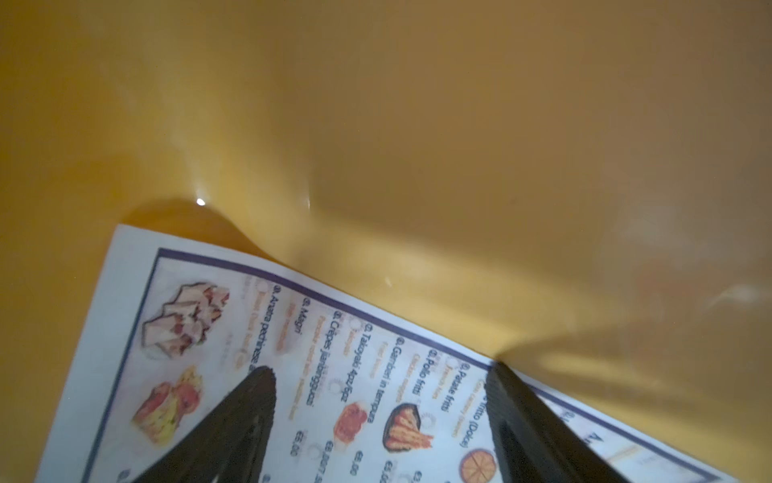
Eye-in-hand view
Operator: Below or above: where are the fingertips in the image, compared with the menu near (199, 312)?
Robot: below
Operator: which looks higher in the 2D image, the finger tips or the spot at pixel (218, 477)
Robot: the finger tips
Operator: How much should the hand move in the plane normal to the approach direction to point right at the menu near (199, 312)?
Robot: left 6.4 cm, up 2.3 cm
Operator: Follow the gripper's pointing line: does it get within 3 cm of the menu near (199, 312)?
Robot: no
